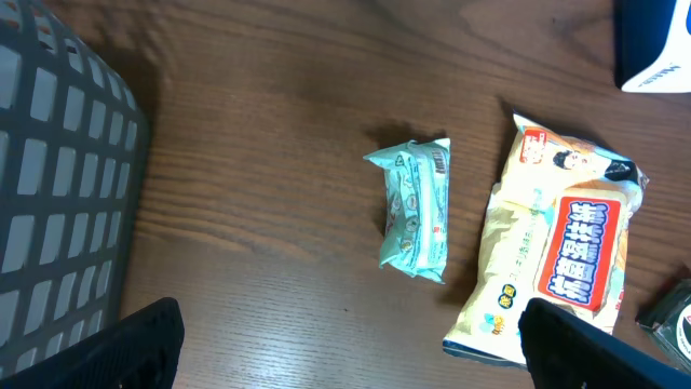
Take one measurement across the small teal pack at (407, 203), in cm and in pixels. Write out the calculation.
Real size ≈ 10.6 cm
Endpoints: (407, 144), (407, 273)
Size in the image = 273 - 144 = 129 px
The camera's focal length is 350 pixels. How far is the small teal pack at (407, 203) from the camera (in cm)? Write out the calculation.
Distance = focal length * real size / size in the image = 350 * 10.6 / 129 = 28.8 cm
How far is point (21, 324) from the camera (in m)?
0.177
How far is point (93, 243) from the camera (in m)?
0.239
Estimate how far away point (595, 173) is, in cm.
27.4
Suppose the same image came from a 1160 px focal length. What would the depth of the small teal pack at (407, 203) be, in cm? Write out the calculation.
Distance = focal length * real size / size in the image = 1160 * 10.6 / 129 = 95.3 cm
